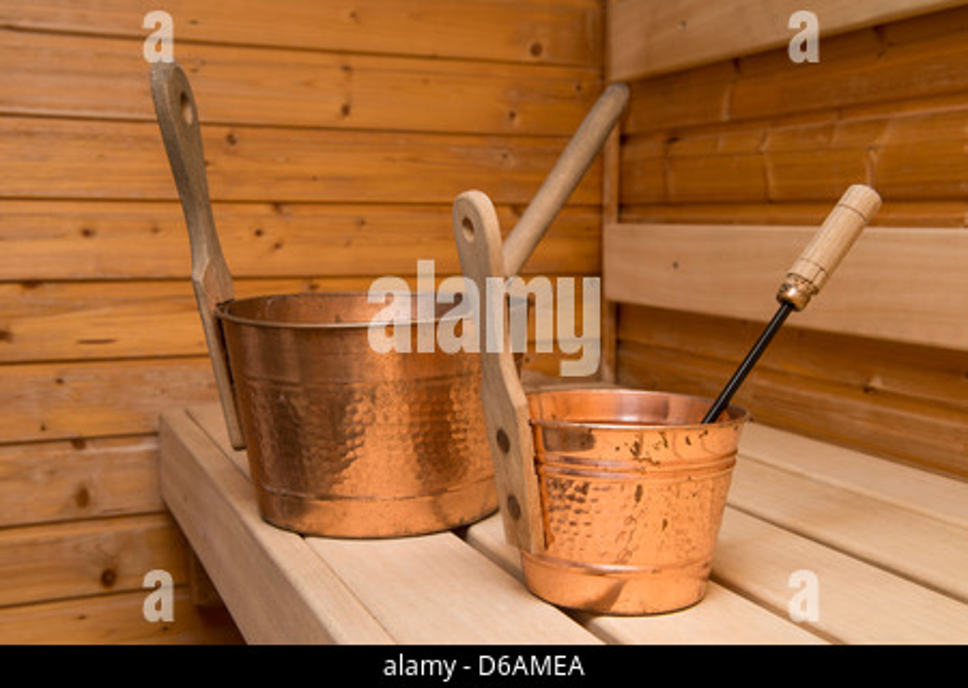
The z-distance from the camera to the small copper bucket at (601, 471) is 108 centimeters.
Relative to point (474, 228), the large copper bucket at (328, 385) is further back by 20 centimeters.
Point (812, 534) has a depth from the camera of 133 centimeters.
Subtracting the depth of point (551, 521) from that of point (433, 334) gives 17 centimeters.
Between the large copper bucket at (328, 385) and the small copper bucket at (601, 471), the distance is 29 centimeters.
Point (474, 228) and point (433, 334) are 22 centimeters apart.
